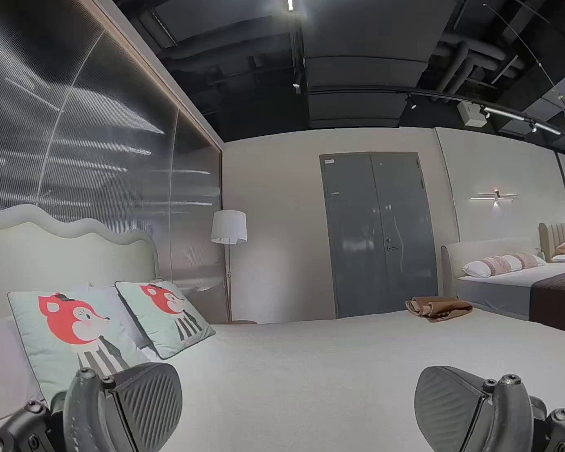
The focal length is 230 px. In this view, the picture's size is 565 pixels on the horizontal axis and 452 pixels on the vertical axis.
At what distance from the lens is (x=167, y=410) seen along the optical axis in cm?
7.8

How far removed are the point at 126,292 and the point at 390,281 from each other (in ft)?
9.285

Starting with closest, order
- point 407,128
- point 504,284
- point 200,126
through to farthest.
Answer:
point 504,284, point 200,126, point 407,128

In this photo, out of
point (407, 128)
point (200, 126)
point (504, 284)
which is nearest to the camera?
point (504, 284)

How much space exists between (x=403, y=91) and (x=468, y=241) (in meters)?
2.228

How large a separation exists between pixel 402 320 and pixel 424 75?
3.912 meters

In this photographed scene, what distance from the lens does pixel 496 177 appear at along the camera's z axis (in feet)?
8.793

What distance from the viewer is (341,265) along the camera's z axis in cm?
284.6

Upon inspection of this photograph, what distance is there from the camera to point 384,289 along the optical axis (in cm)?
271.3

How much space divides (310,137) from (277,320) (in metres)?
2.564

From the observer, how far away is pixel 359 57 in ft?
6.185

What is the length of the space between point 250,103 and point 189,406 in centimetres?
391.6

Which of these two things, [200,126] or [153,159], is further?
[200,126]

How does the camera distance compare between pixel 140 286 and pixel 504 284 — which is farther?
pixel 504 284

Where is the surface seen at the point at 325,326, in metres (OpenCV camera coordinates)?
(0.217, 0.515, 1.107)

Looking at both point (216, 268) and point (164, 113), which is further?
point (216, 268)

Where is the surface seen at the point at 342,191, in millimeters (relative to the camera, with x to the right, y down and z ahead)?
(785, -476, 3012)

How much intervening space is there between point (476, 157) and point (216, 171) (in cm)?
402.3

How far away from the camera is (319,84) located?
2.345 meters

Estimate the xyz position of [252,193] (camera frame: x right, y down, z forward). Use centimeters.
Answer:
(-41.7, -44.3, 316.6)

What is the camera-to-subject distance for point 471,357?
1.435 ft

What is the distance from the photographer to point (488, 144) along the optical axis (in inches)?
110.34

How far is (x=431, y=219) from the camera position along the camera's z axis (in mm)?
2772
